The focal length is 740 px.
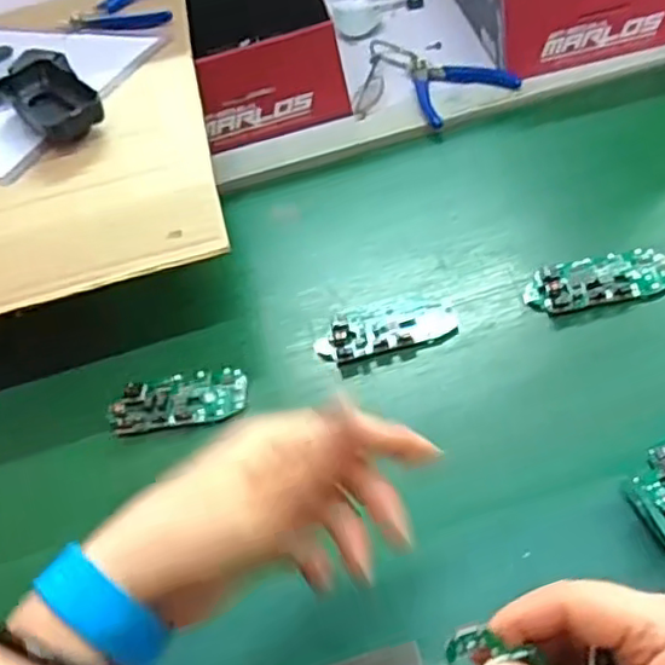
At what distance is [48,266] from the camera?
530 millimetres

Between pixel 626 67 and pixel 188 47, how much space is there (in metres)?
0.40

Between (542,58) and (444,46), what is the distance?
12.8 cm

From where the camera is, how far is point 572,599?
0.25 meters

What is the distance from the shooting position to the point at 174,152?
1.863 ft

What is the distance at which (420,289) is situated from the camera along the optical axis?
0.55 meters

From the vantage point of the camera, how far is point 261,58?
691mm

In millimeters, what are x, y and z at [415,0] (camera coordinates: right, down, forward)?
(96, -377, 860)

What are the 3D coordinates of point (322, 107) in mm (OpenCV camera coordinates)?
(-9, -210, 705)

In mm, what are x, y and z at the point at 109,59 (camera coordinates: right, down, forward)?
(-195, -239, 676)

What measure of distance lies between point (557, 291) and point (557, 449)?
113mm

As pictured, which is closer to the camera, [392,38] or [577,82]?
[577,82]

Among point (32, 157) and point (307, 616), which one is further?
point (32, 157)

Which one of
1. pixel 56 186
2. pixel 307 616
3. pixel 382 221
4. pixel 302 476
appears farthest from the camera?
pixel 382 221

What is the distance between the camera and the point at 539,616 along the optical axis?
25.2 centimetres

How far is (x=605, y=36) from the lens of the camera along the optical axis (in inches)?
26.65

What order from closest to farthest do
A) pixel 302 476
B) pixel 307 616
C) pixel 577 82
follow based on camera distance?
pixel 302 476 < pixel 307 616 < pixel 577 82

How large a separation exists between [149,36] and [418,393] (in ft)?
1.40

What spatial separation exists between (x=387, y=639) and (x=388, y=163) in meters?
0.42

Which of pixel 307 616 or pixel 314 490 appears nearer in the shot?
pixel 314 490

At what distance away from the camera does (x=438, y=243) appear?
1.921ft

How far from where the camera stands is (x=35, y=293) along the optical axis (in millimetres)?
519

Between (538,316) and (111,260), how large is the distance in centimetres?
30.0
